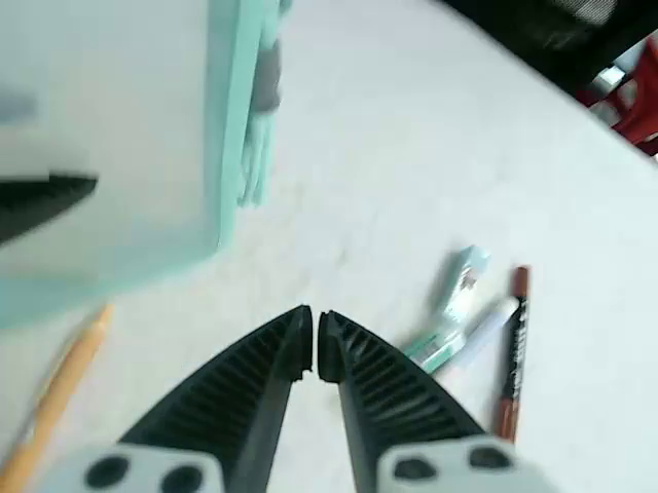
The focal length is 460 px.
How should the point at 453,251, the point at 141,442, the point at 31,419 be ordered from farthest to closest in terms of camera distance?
the point at 453,251
the point at 31,419
the point at 141,442

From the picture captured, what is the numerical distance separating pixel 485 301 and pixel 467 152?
137 mm

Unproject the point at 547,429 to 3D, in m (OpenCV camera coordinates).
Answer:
(0.167, 0.147, 0.374)

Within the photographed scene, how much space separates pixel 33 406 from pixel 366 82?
0.335 meters

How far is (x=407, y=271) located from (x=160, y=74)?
23.3 cm

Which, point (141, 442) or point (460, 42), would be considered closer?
point (141, 442)

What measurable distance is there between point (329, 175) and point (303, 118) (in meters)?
0.051

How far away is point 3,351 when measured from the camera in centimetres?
26.3

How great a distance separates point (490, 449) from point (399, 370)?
3.1 cm

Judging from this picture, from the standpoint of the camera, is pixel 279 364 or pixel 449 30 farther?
pixel 449 30

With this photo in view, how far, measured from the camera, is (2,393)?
255 millimetres

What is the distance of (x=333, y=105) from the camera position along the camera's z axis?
387 mm

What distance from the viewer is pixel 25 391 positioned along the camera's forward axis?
10.17 inches

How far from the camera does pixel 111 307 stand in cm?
28.9

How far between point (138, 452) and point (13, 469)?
23.2 centimetres

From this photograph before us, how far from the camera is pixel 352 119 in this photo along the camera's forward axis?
391 millimetres

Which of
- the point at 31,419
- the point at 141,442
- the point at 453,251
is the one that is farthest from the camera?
the point at 453,251

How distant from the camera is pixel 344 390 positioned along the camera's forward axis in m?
0.110

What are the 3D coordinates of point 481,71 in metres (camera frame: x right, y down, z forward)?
(0.140, -0.173, 0.458)

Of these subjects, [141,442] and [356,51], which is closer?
[141,442]

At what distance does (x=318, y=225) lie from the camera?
1.169 ft

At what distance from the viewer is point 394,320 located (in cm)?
35.1

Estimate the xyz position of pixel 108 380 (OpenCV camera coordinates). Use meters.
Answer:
(-0.136, 0.079, 0.274)
